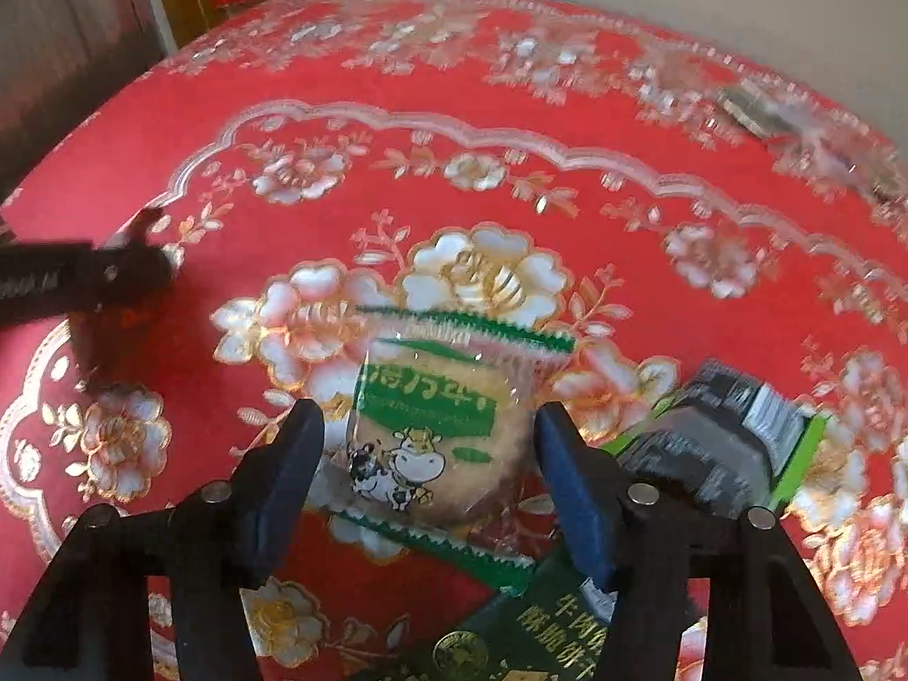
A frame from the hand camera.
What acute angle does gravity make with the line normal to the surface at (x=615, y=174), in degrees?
0

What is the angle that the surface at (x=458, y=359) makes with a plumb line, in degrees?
87

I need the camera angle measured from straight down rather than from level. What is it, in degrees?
29

